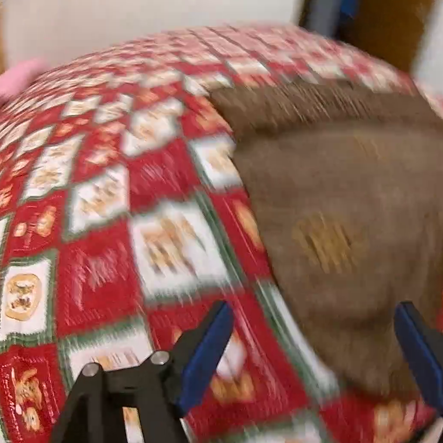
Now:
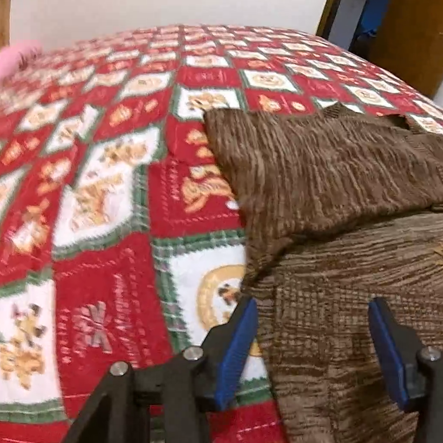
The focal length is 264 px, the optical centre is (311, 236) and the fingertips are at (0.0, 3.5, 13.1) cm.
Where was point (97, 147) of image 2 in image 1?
[140, 114]
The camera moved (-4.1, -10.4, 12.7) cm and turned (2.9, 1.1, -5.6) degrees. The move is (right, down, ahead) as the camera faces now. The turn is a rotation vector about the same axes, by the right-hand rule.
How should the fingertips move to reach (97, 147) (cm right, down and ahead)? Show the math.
In image 1: (140, 114)
Lens distortion: too large to triangulate
Depth ≈ 16.8 cm
Right of the camera ≈ -19.2 cm
Down from the camera ≈ -8.0 cm
From the fingertips = (right, down, depth) - fingertips = (-19.2, -8.0, 16.8) - (0.0, 3.5, 13.1) = (-19.2, -11.5, 3.7) cm
If I closed now, would that point be between the fingertips? no
